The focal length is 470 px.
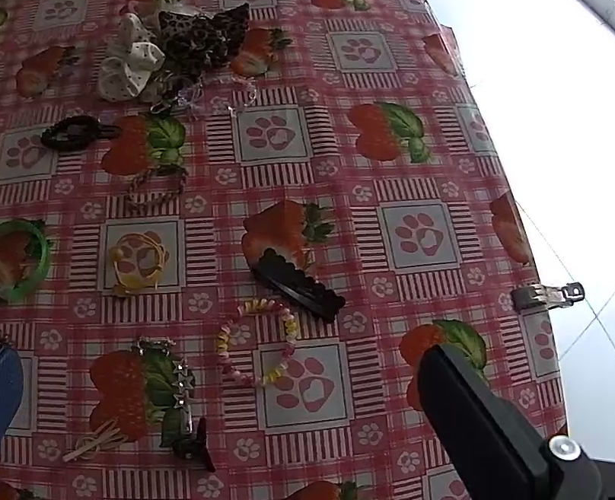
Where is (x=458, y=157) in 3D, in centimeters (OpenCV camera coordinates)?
(16.6, -9.6, 48.2)

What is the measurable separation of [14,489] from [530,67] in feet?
5.885

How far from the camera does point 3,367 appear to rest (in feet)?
0.310

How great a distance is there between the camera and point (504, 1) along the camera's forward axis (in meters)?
1.635

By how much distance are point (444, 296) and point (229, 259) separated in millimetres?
196

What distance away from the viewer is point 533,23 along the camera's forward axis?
5.253 feet

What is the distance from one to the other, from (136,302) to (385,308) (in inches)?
8.29

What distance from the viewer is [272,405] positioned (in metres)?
0.353

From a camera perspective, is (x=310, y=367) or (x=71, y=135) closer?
(x=310, y=367)

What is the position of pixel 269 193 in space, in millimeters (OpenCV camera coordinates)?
(-35, -52, 431)

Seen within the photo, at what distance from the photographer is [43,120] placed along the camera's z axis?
429 mm

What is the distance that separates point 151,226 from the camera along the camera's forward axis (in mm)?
400

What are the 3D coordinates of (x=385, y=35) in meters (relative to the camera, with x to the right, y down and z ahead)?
(0.108, -0.268, 0.548)

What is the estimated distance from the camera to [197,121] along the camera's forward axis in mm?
454

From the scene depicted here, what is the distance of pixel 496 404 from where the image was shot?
9.2 cm

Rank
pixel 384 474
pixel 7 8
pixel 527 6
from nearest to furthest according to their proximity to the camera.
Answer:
pixel 384 474, pixel 7 8, pixel 527 6

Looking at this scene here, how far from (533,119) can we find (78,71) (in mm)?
1371

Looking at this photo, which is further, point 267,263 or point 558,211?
point 558,211

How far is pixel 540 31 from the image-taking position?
5.198 ft

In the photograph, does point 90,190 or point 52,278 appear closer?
point 52,278

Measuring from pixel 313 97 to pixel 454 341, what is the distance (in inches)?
11.25

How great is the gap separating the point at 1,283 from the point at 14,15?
1.336 feet

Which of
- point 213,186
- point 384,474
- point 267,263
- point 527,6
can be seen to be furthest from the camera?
point 527,6
